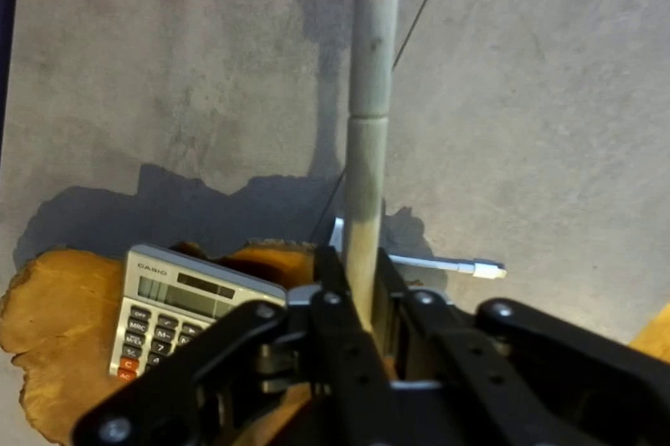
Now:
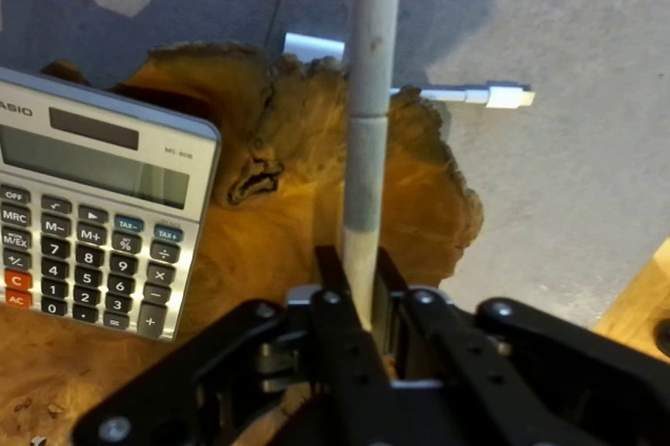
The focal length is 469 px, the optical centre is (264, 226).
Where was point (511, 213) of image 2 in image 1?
hidden
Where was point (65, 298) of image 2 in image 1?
hidden
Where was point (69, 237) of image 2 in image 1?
[172, 341]
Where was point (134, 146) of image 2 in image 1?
[230, 297]
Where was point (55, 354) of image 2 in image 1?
hidden
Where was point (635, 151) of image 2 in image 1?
[577, 312]
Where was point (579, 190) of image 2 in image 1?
hidden
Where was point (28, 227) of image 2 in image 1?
[145, 332]
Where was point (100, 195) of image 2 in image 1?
[199, 318]
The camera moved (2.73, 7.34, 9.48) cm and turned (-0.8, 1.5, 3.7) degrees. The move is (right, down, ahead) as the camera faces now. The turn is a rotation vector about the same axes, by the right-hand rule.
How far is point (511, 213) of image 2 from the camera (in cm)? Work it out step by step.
In image 1: hidden, so can't triangulate
Depth by eye ~ 23.7 cm
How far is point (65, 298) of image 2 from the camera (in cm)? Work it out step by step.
In image 1: hidden, so can't triangulate
Depth by eye ~ 24.9 cm
